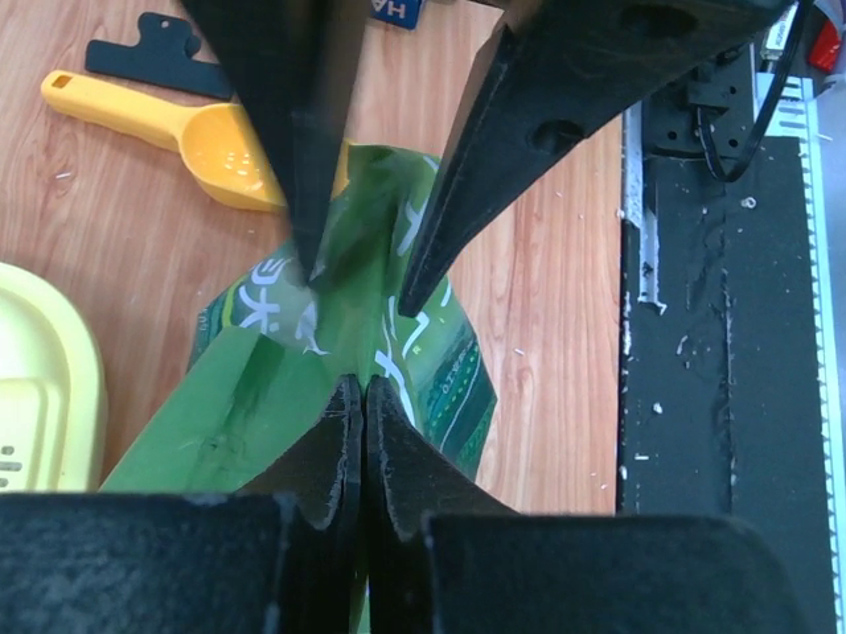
(1) Should a hand pushing the yellow scoop at column 205, row 132 toward the gripper rest on its left side, camera's view?
Solution: yes
(2) Should a centred tool travel towards or away from the right side of the frame to grab the yellow scoop at column 205, row 132?
Solution: away from
